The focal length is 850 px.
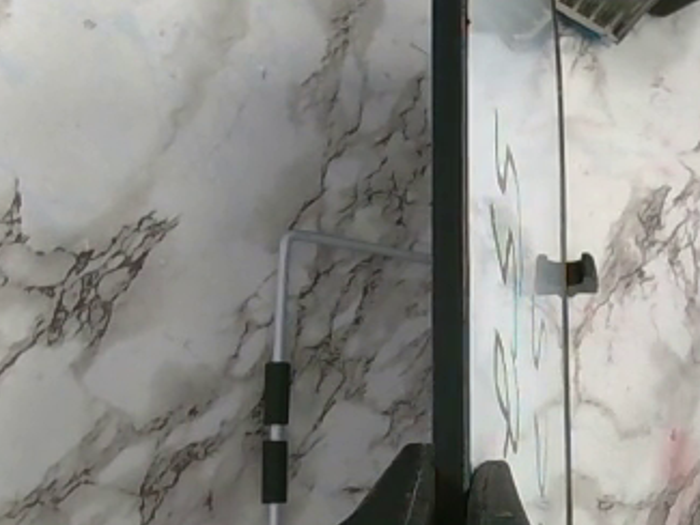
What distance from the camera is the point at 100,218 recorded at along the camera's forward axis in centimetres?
34.6

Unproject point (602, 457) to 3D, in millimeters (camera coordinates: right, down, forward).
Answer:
(136, 105, 437)

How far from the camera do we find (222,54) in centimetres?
38.7

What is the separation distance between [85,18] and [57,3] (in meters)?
0.011

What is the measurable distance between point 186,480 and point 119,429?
0.032 meters

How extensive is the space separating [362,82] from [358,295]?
4.09 inches

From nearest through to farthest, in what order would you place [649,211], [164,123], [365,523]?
[365,523] < [164,123] < [649,211]

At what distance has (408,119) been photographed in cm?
42.6

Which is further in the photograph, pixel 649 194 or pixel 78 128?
pixel 649 194

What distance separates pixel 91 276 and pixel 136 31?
104 mm

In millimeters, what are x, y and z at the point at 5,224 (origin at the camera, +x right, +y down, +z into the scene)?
(-122, -12, 330)

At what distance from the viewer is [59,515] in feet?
1.025

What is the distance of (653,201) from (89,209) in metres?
0.322

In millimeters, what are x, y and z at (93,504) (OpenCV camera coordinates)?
(-94, 89, 318)

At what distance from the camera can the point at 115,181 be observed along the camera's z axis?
0.352m

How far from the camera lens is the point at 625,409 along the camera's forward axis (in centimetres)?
45.3

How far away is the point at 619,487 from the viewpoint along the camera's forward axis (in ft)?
1.437

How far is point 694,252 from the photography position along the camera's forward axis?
51.0cm

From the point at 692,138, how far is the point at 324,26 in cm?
26.0

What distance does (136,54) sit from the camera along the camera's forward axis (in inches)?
14.52

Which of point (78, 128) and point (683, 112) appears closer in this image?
point (78, 128)

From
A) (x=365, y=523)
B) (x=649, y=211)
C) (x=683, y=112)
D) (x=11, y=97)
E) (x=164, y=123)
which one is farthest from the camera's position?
(x=683, y=112)

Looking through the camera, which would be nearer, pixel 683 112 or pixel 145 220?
pixel 145 220
